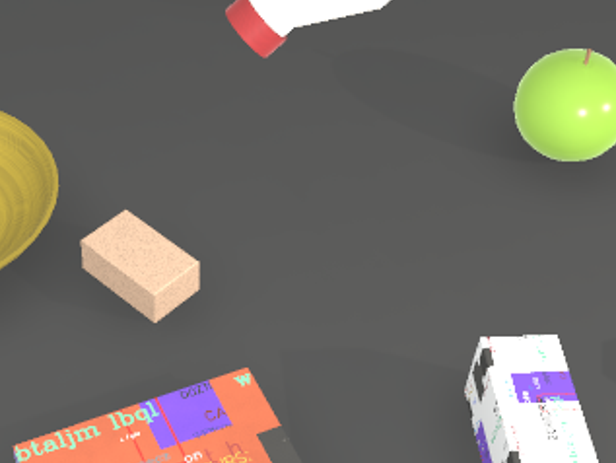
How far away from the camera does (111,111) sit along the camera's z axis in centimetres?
81.4

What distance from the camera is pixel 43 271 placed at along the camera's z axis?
709mm

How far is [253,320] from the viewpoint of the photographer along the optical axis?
696mm

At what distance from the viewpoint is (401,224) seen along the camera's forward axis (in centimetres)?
76.0

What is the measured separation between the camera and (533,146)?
31.45 inches

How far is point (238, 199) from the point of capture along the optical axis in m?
0.765

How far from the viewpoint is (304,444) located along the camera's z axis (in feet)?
2.095
